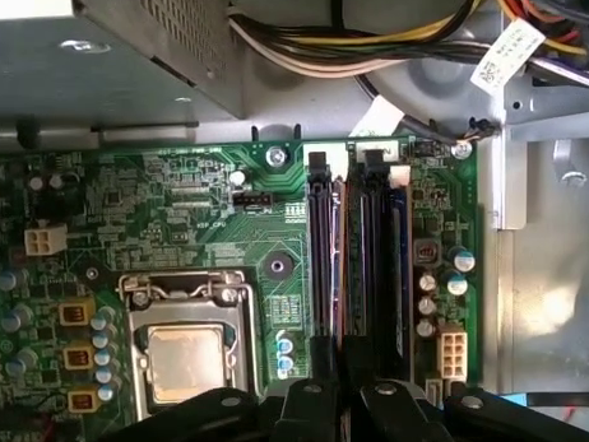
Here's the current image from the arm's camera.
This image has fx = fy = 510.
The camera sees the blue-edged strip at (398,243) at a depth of 18 centimetres.
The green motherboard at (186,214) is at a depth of 20 centimetres.
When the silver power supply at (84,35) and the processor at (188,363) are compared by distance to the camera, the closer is the silver power supply.
